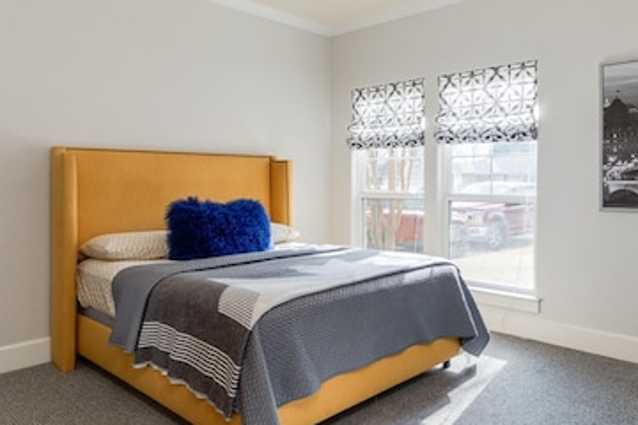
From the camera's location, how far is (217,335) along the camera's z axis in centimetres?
225

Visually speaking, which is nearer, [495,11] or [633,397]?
[633,397]

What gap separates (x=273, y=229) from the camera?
159 inches

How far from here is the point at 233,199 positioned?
421 cm

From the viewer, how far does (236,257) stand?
3.24m

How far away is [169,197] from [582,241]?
114 inches

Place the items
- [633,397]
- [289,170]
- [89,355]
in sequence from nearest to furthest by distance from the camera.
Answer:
[633,397]
[89,355]
[289,170]

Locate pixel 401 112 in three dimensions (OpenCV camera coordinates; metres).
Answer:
(0.73, -0.87, 4.33)

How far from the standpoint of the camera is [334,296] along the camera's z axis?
2.39 m

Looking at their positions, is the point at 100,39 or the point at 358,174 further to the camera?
the point at 358,174

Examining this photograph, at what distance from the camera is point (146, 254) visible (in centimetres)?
340

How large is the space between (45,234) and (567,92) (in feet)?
11.5

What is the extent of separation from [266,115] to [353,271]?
2.24 meters

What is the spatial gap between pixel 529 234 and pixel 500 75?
3.92 feet

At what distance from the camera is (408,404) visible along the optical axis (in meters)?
2.68

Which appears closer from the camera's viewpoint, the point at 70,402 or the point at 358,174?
the point at 70,402

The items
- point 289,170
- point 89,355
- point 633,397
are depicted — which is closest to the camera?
point 633,397

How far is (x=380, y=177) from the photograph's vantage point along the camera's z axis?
15.4 ft

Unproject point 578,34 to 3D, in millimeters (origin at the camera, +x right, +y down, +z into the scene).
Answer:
(1735, -1192, 3152)

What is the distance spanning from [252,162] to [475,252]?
6.46 ft

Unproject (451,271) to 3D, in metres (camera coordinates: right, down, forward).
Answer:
(0.79, 0.35, 2.98)

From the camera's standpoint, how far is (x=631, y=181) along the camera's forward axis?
2946mm

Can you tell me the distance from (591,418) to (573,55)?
7.35 ft
